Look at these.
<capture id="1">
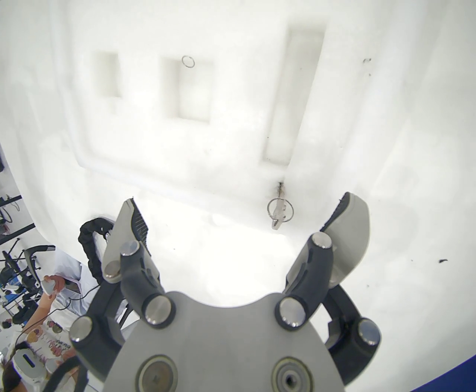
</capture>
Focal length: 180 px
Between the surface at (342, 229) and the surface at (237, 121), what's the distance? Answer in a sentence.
It's about 10.8 centimetres.
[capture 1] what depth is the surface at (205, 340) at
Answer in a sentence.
I'd say 5.2 centimetres.
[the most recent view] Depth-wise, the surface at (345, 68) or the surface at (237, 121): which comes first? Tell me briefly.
Closer: the surface at (345, 68)
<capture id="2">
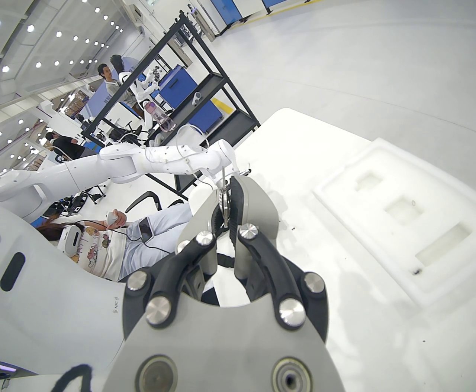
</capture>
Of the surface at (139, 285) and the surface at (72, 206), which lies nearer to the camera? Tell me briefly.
Looks like the surface at (139, 285).
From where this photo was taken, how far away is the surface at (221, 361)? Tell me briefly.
Estimated at 4.7 centimetres.
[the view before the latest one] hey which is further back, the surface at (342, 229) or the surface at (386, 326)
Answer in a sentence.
The surface at (386, 326) is further.
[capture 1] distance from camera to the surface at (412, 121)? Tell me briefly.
Somewhere near 12.2 centimetres.
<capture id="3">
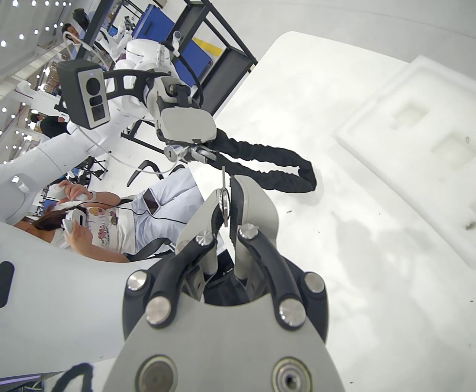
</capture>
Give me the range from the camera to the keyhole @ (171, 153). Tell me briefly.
Roughly 18.1 centimetres from the viewpoint.
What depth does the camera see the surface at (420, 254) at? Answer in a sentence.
It's about 26.1 centimetres away.
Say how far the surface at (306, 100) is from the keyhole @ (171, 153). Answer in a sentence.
It comes to 43.7 centimetres.
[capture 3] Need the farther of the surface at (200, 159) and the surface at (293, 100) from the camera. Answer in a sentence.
The surface at (293, 100) is further.
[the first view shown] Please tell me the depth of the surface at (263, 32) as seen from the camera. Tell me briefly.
Roughly 11.2 centimetres.
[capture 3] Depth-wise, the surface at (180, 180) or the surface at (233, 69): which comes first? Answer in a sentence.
The surface at (180, 180) is in front.
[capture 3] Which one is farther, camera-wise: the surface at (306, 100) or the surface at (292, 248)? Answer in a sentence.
The surface at (306, 100) is the farther one.
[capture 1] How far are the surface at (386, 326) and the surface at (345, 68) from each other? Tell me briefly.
30.0 centimetres
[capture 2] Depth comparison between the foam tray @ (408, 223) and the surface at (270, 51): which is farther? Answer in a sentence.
The surface at (270, 51) lies farther out.
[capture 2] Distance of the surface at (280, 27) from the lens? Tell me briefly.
313.8 centimetres from the camera.
